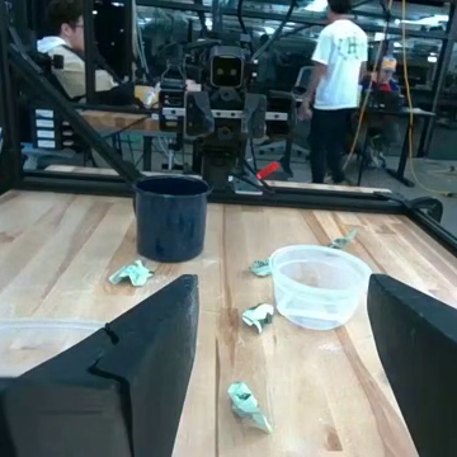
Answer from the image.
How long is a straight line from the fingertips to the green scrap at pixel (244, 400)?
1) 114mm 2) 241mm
2

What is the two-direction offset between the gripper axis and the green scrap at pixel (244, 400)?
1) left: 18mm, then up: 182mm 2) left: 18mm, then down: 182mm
2

